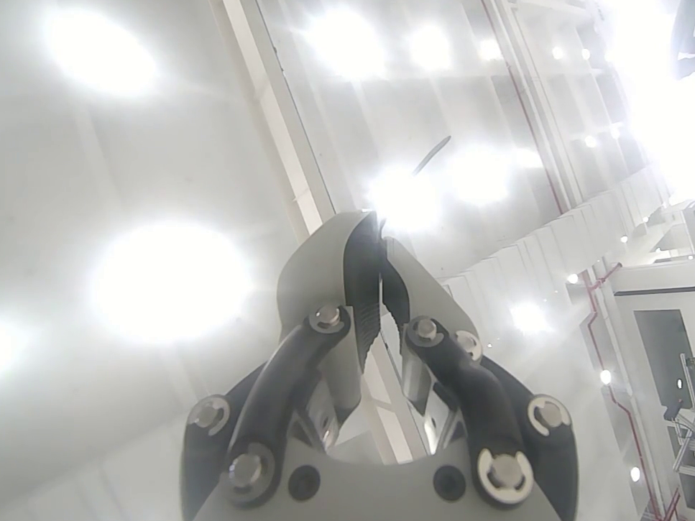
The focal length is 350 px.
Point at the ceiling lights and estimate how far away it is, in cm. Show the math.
Position in the image: (97, 50)
Opposite edges: (53, 27), (147, 83)
Apparent span = √((147 - 53)² + (83 - 27)²) = 109 px
Physical span ≈ 127.7 cm
Distance = focal length · physical span / apparent span = 350 · 127.7 / 109 = 410.0 cm
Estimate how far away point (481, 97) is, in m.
6.561
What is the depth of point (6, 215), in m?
3.718
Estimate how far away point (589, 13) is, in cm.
709.9
